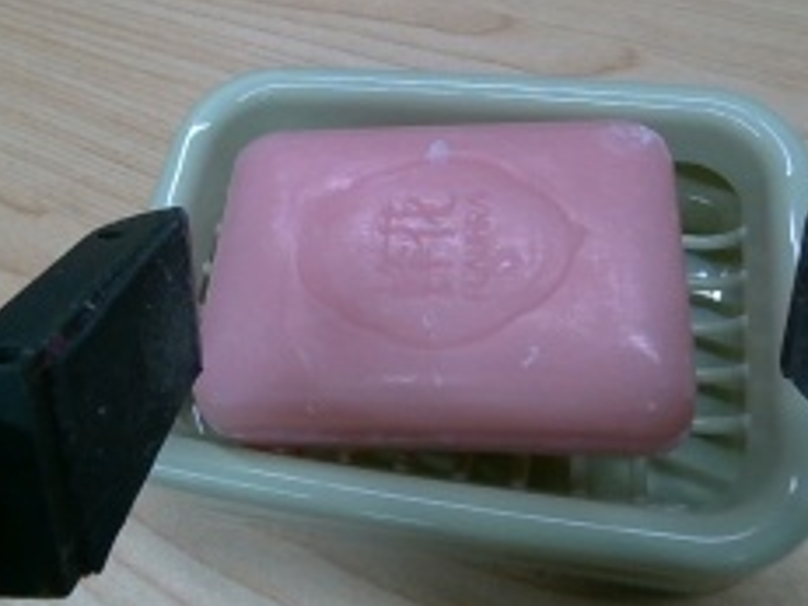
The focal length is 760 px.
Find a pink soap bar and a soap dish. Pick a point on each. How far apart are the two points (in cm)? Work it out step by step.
Pink soap bar: pixel (449, 303), depth ≈ 11.6 cm
Soap dish: pixel (673, 520), depth ≈ 11.0 cm
Offset across the image ≈ 4.5 cm
Depth offset = 11.6 - 11.0 = 0.6 cm
Total distance = √(offset across the image² + depth offset²) = √(4.5² + 0.6²) = 4.5 cm
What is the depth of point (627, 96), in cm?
14.4
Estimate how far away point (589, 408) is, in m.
0.109
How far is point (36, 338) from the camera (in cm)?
6.6
